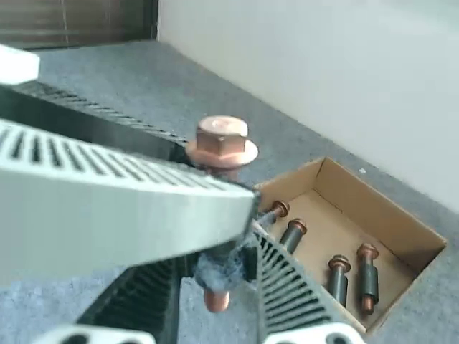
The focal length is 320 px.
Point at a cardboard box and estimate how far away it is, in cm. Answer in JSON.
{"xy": [345, 213], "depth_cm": 38.6}
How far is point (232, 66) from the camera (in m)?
0.62
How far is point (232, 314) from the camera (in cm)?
26.8
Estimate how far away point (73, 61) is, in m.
0.58
